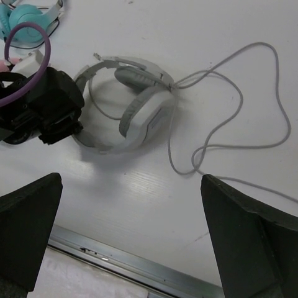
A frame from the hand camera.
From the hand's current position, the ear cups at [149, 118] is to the right.
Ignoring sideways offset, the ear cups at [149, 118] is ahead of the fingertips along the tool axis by 22.1 centimetres.
